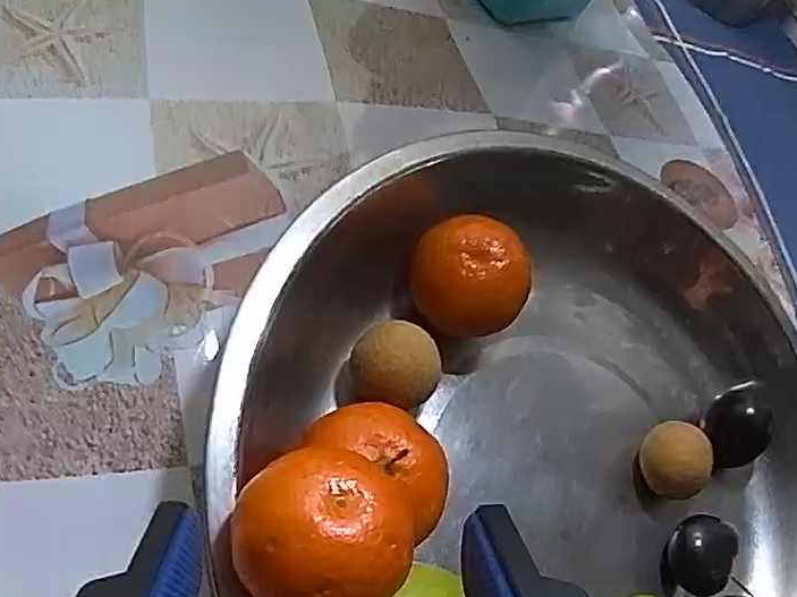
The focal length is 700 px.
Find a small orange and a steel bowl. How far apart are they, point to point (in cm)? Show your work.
Small orange: pixel (467, 271), depth ≈ 19.4 cm
Steel bowl: pixel (643, 317), depth ≈ 24.4 cm
Offset in the image plane ≈ 8.1 cm
Depth offset = 24.4 - 19.4 = 5.0 cm
Total distance = sqrt(offset in the image plane^2 + depth offset^2) = sqrt(8.1^2 + 5.0^2) = 9.5 cm
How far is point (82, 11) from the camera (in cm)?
22.5
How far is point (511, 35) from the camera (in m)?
0.297
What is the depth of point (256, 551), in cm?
12.5
